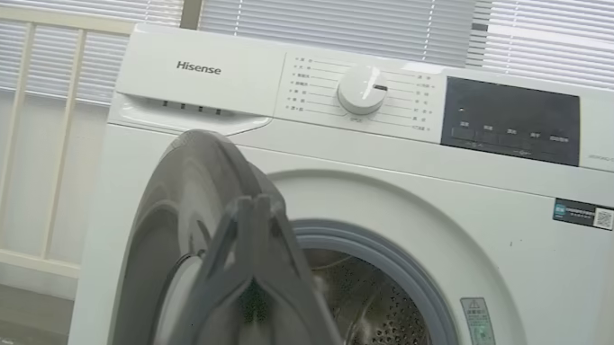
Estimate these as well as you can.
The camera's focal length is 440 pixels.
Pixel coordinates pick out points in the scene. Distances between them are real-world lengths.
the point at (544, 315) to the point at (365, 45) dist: 38.9 inches
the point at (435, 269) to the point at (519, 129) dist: 6.9 inches
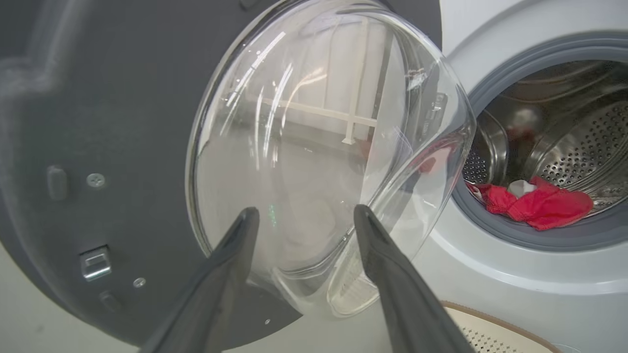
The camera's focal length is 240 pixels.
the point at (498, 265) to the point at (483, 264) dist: 1.0 inches
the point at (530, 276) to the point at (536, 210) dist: 5.1 inches
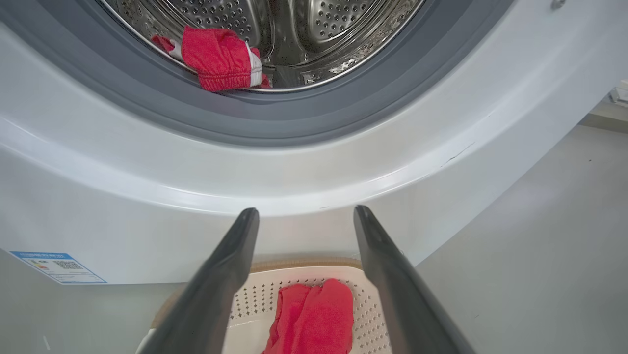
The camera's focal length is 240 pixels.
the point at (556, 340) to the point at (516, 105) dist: 24.1 inches
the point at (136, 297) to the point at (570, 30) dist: 23.2 inches
